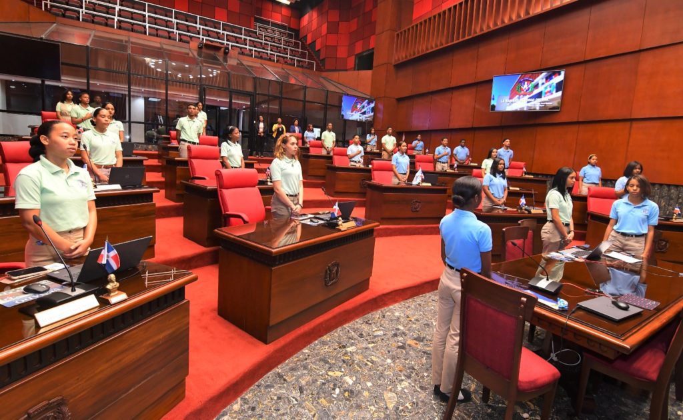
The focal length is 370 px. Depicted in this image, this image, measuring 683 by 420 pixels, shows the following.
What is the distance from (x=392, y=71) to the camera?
1316 cm

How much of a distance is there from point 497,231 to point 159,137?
338 inches

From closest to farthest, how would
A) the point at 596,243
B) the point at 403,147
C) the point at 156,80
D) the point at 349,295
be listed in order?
the point at 349,295 → the point at 596,243 → the point at 403,147 → the point at 156,80

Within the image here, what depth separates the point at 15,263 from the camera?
177 cm

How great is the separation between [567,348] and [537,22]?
8.36 metres

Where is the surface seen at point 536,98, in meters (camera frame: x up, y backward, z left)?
(2.46, -8.26, -4.30)

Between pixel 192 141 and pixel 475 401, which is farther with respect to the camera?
pixel 192 141

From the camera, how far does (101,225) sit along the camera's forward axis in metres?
3.12

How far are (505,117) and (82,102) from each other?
8.74 m

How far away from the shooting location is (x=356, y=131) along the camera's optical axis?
13523 mm

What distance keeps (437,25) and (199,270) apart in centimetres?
1046

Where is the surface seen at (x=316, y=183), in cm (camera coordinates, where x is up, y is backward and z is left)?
(55, -780, 52)

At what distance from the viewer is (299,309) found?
8.51 ft

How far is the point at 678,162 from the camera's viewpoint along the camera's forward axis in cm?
621

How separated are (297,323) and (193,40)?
1367 cm

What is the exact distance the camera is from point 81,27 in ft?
34.9

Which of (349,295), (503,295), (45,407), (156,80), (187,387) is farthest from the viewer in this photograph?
(156,80)

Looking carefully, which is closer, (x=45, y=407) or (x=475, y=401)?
(x=45, y=407)

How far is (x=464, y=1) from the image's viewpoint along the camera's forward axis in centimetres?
1008

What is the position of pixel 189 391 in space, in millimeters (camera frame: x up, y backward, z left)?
(-917, -1899, 772)

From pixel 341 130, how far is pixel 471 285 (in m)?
11.9

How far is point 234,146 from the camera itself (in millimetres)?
4848

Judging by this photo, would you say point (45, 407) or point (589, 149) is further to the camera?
point (589, 149)
